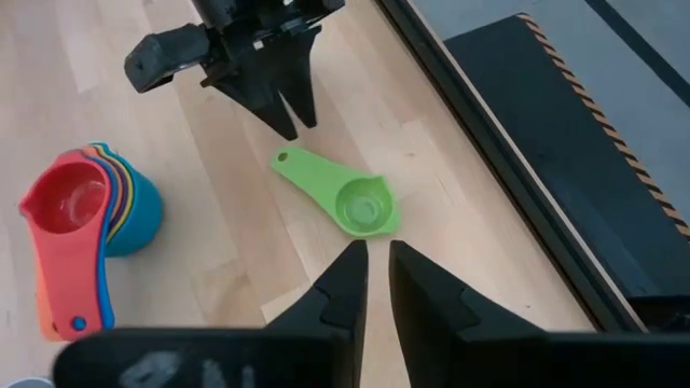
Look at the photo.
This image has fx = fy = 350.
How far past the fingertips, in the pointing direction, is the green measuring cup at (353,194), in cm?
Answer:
Roughly 19.7 cm ahead of the tips.
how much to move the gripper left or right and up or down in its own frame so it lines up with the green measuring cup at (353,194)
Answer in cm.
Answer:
Move 0.4 cm left and 5.5 cm down.
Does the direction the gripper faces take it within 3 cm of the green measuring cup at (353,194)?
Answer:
No
